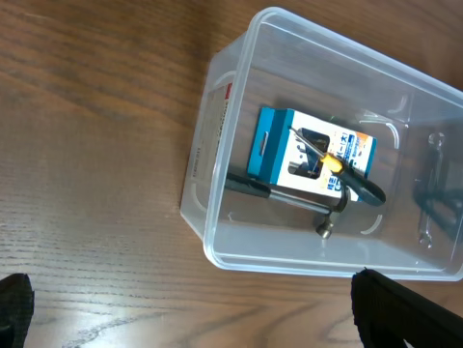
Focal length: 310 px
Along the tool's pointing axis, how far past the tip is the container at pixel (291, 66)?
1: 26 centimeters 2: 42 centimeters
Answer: 1
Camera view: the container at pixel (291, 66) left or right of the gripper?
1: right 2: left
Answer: 1
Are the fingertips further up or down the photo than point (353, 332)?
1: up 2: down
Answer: 1
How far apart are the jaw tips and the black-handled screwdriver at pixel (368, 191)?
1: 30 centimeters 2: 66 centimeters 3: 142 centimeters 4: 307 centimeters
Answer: 1
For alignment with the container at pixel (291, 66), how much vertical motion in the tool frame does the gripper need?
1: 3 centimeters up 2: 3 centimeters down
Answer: 1
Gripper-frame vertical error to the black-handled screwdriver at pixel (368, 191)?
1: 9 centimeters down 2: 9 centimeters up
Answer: 1
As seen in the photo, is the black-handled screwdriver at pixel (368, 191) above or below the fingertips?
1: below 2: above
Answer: 2
